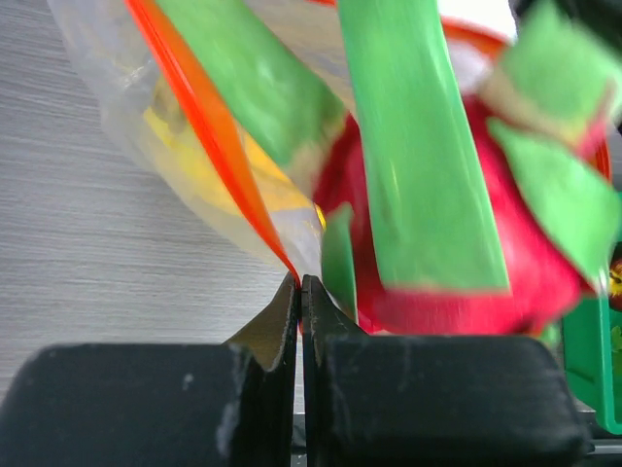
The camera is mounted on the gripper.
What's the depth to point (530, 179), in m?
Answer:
0.091 meters.
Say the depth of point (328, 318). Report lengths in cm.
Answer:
10.0 centimeters.
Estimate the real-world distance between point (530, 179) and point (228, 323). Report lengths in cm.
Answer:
31.3 centimeters.
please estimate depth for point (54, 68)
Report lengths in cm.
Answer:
31.5 centimeters.
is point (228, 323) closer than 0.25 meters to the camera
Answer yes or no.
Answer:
No.
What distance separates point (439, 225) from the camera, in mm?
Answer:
87 millimeters.
